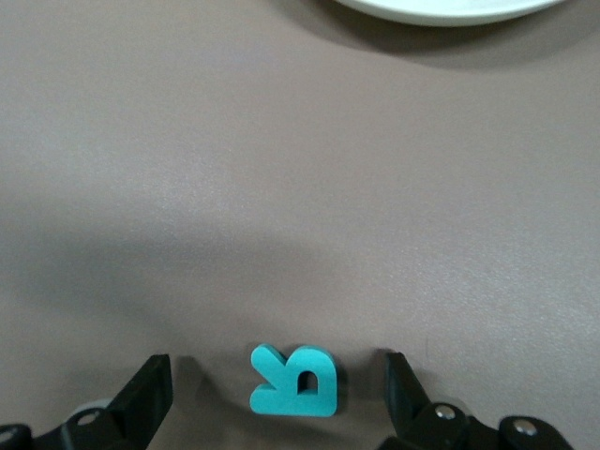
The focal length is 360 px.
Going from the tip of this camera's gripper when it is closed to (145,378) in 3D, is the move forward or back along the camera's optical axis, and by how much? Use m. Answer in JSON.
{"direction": "back", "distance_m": 0.036}

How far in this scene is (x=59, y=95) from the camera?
0.179m

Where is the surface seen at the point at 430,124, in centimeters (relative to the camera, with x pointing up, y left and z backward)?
(4.6, -5.7, -16.1)

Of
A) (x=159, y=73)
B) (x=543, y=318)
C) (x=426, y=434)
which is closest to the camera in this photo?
(x=426, y=434)

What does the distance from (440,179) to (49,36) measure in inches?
8.12

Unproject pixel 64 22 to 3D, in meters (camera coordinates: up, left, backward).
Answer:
(0.104, 0.122, -0.184)

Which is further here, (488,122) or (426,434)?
(488,122)

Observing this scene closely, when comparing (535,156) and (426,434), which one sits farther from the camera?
(535,156)

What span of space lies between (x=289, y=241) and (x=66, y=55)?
14.9 centimetres

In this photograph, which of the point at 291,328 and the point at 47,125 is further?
the point at 47,125

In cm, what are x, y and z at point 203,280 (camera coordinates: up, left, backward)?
(-2.4, 4.3, -16.0)

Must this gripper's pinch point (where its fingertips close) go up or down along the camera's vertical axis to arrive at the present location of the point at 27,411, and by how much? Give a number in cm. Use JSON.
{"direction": "down", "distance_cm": 2.1}

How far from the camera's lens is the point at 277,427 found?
149 mm

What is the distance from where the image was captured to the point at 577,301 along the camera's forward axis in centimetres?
14.6

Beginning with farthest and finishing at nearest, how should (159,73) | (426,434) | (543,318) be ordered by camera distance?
(159,73)
(543,318)
(426,434)

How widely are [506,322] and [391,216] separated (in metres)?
0.063

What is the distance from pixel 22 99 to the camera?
18.0cm

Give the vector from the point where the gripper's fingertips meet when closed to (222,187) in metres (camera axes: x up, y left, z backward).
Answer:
(0.077, 0.025, -0.001)

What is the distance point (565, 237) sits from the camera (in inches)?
5.89

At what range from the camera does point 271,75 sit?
0.560 feet

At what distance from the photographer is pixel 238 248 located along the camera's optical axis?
16.0 cm

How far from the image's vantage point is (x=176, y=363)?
0.510ft

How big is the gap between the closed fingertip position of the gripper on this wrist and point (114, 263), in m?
0.086

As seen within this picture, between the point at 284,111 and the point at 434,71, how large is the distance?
7.1cm

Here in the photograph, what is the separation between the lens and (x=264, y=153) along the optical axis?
0.165 m

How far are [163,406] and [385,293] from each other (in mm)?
99

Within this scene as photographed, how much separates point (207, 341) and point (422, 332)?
0.297 feet
